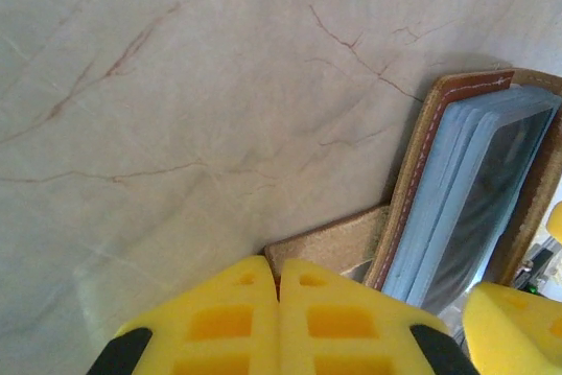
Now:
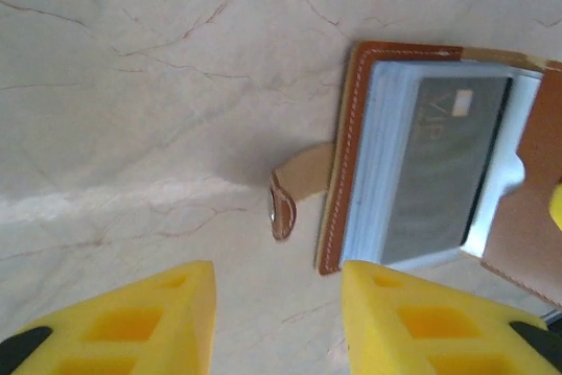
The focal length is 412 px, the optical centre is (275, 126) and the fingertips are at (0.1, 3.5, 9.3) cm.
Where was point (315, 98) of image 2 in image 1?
[309, 167]
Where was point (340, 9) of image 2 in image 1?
[360, 20]
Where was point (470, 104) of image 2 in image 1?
[518, 148]
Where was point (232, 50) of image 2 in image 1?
[167, 123]
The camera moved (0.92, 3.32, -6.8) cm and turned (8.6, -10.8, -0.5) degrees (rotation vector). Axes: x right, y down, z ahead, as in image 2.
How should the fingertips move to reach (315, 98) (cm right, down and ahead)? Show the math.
In image 1: (309, 167)
Lens distortion: small
Corrected for the turn = (309, 167) rotated by (-8.6, 10.8, 0.5) degrees = (391, 234)
Disparity in y = 234 - 98 = 136 px
Pixels from centre = 234 - 126 = 108 px
Depth = (focal length × move down - pixels from centre × move ahead) / disparity = (412 × 3.32 - 108 × (-6.8)) / 136 = (1367.84 - (-734.4)) / 136 = 2102.24 / 136 = 15.5 cm
Right of the camera = (x - centre x) × depth / focal length = (315 - 275) × 15.5 / 412 = 1.5 cm
Down from the camera = (y - centre y) × depth / focal length = (98 - 126) × 15.5 / 412 = -1.1 cm
Offset = (right, down, depth) - fingertips = (1.5, -1.1, 15.5) - (0.1, 3.5, 9.3) = (1.4, -4.6, 6.2) cm
Between the fingers? no
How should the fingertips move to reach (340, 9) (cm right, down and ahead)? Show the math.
In image 1: (360, 20)
Lens distortion: small
Corrected for the turn = (360, 20) rotated by (-8.6, 10.8, 0.5) degrees = (442, 81)
Disparity in x = 442 - 340 = 102 px
Pixels from centre = 442 - 275 = 167 px
Depth = (focal length × move right - pixels from centre × move ahead) / disparity = (412 × 0.92 - 167 × (-6.8)) / 102 = (379.04 - (-1135.6)) / 102 = 1514.64 / 102 = 14.8 cm
Right of the camera = (x - centre x) × depth / focal length = (340 - 275) × 14.8 / 412 = 2.3 cm
Down from the camera = (y - centre y) × depth / focal length = (9 - 126) × 14.8 / 412 = -4.2 cm
Offset = (right, down, depth) - fingertips = (2.3, -4.2, 14.8) - (0.1, 3.5, 9.3) = (2.2, -7.7, 5.5) cm
Between the fingers? no
